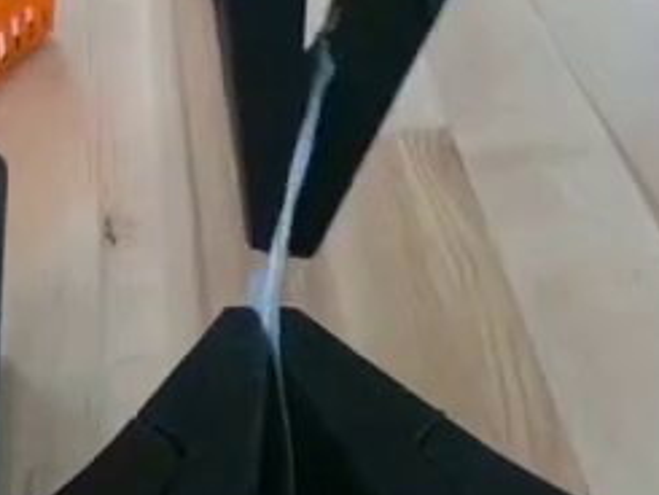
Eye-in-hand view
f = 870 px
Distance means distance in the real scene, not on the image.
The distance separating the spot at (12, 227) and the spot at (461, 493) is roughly 20.5 centimeters.
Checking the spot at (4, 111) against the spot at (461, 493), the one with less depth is the spot at (461, 493).
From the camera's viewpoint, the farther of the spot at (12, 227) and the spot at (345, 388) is the spot at (12, 227).
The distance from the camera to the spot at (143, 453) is 6.7 centimeters.
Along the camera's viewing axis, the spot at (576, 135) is 27.3 centimeters out.
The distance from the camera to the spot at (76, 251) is 23.8 centimeters.
